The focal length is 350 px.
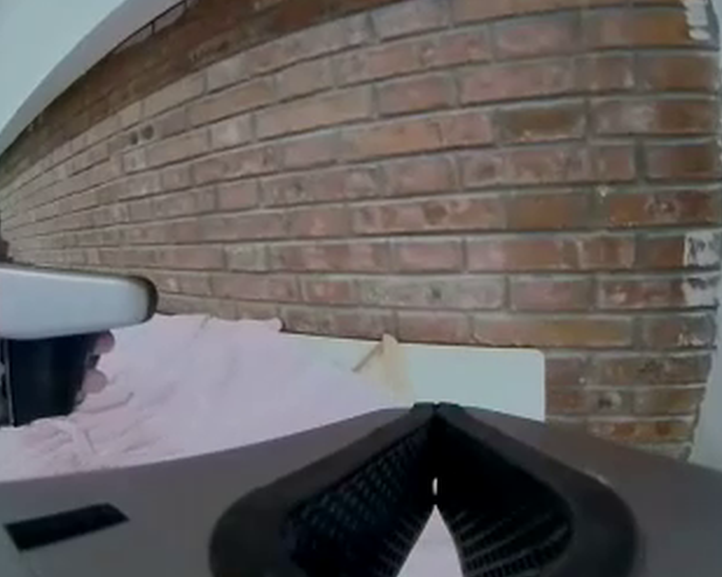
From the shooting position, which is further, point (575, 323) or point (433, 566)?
point (575, 323)

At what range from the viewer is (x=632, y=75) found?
30.0 centimetres

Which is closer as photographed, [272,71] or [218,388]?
[218,388]

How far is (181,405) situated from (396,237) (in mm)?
366

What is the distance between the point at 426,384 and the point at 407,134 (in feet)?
1.108

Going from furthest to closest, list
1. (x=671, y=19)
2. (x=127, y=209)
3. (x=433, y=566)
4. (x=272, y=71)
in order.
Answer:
(x=127, y=209) → (x=272, y=71) → (x=671, y=19) → (x=433, y=566)

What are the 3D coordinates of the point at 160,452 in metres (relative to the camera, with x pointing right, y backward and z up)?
(-0.221, -0.364, -0.179)

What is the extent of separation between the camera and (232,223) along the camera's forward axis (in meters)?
0.676

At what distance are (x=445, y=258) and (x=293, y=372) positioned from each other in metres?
0.270

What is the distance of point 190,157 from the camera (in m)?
0.689

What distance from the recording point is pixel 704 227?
0.310m

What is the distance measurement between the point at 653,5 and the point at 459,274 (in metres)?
0.454

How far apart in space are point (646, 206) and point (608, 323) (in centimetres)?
16.8

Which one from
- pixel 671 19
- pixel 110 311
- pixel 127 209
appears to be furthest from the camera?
pixel 127 209

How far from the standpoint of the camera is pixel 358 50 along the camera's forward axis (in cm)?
45.9

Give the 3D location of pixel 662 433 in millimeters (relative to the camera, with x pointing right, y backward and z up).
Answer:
(446, -413, -245)

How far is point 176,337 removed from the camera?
0.675m

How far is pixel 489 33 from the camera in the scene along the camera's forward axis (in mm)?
366

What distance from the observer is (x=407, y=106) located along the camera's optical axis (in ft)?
1.480

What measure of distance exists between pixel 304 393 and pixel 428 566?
0.895 feet

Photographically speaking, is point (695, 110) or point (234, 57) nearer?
point (695, 110)

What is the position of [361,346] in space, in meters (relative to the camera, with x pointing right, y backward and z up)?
(-0.001, -0.567, -0.093)

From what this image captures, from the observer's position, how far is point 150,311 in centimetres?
18.1
